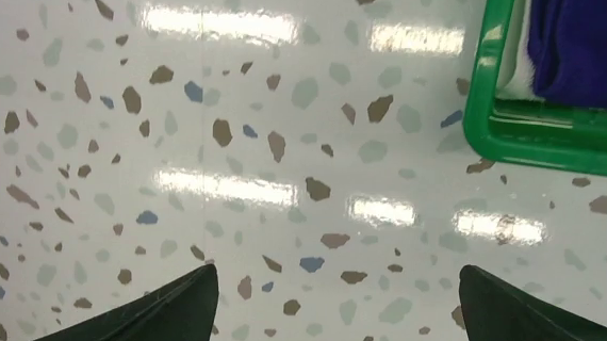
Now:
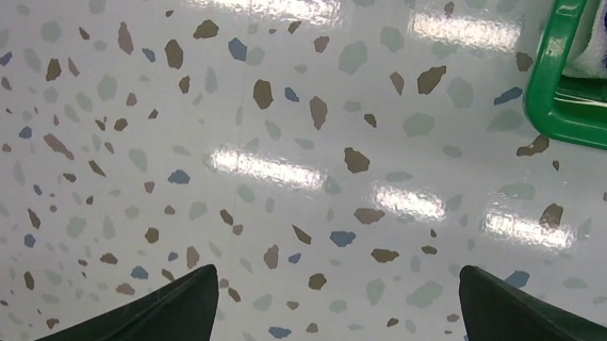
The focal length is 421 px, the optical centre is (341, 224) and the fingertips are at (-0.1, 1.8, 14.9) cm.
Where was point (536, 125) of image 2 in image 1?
[475, 148]
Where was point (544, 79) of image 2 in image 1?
[478, 106]
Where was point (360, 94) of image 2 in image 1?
[316, 126]
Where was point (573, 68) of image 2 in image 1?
[505, 93]
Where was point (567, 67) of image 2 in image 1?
[499, 92]
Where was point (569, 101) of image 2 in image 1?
[508, 121]
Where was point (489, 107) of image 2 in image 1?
[436, 130]
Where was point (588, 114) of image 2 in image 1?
[521, 136]
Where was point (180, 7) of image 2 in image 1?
[134, 55]
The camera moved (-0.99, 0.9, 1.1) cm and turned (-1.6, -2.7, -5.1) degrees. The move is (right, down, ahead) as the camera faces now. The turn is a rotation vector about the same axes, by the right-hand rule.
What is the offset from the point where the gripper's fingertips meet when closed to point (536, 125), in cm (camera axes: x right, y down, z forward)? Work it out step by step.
Match in image 1: (475, 148)
Lens distortion: small
Without the rotation = (475, 148) rotated by (1.6, 2.7, 5.1) degrees = (505, 148)
Shift in x = 505 - 536 = -31 px
Pixels from centre = 505 - 341 = 164 px
Depth = (focal length * move right - pixels from centre * move ahead) / shift = (421 * (-0.99) - 164 * 1.1) / (-31) = (-416.79 - 180.4) / (-31) = -597.19 / (-31) = 19.3 cm
Right of the camera = (x - centre x) * depth / focal length = (536 - 341) * 19.3 / 421 = 8.9 cm
Down from the camera = (y - centre y) * depth / focal length = (125 - 224) * 19.3 / 421 = -4.5 cm
Offset = (right, down, depth) - fingertips = (8.9, -4.5, 19.3) - (-0.1, 1.8, 14.9) = (9.0, -6.3, 4.4) cm
Between the fingers? no
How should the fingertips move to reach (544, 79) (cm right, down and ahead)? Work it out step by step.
Match in image 1: (478, 106)
Lens distortion: small
Without the rotation = (478, 106) rotated by (1.6, 2.7, 5.1) degrees = (512, 105)
Shift in x = 512 - 544 = -32 px
Pixels from centre = 512 - 341 = 171 px
Depth = (focal length * move right - pixels from centre * move ahead) / shift = (421 * (-0.99) - 171 * 1.1) / (-32) = (-416.79 - 188.1) / (-32) = -604.89 / (-32) = 18.9 cm
Right of the camera = (x - centre x) * depth / focal length = (544 - 341) * 18.9 / 421 = 9.1 cm
Down from the camera = (y - centre y) * depth / focal length = (79 - 224) * 18.9 / 421 = -6.5 cm
Offset = (right, down, depth) - fingertips = (9.1, -6.5, 18.9) - (-0.1, 1.8, 14.9) = (9.2, -8.3, 4.0) cm
Between the fingers? no
